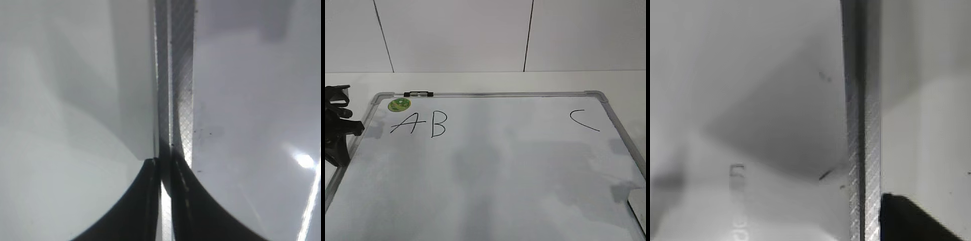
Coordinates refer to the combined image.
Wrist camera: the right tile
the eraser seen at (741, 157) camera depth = 12 centimeters
